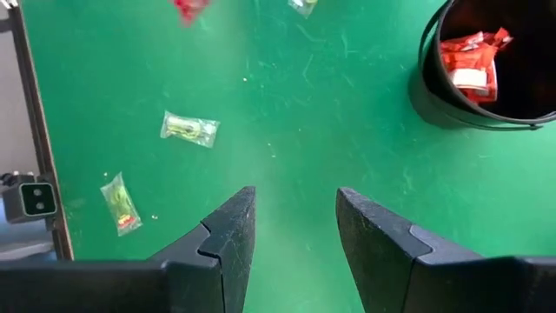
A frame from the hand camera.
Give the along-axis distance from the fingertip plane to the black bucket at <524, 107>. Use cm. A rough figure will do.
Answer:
21 centimeters
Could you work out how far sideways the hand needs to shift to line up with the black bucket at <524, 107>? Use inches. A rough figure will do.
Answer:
10 inches right
